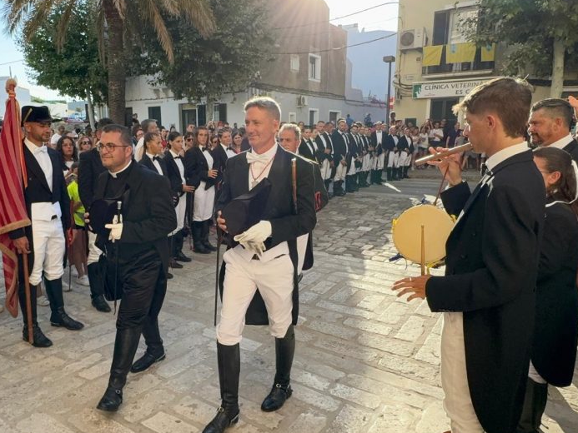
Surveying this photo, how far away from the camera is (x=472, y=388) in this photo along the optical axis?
1.96 metres

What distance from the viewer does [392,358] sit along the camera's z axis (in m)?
3.87

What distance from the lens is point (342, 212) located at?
1085 cm

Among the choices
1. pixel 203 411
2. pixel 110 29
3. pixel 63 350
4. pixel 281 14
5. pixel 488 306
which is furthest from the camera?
pixel 281 14

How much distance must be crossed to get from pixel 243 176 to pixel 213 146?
7.33 metres

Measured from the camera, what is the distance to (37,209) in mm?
4285

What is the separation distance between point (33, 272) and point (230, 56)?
618 inches

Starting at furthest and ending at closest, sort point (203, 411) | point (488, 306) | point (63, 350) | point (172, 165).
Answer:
1. point (172, 165)
2. point (63, 350)
3. point (203, 411)
4. point (488, 306)

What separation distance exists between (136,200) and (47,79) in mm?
20942

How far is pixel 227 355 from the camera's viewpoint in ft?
9.40

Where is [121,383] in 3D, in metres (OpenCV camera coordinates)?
(-1.23, 1.23, 3.15)

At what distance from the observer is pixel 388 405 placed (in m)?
3.18

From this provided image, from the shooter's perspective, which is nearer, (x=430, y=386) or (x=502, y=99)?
(x=502, y=99)

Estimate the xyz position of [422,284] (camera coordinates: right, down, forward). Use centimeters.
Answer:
(63, 32, 203)

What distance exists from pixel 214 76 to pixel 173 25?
2.46 m

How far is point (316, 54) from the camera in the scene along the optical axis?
2734 centimetres

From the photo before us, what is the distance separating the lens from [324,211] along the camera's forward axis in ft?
36.4

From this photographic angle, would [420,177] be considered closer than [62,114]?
Yes

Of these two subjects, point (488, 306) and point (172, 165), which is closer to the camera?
point (488, 306)

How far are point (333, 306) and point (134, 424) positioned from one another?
266cm

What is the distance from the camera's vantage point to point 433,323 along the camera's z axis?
455cm

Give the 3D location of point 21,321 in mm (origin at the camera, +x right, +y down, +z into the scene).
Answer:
(-2903, 1137, 4674)

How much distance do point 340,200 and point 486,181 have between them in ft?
35.2
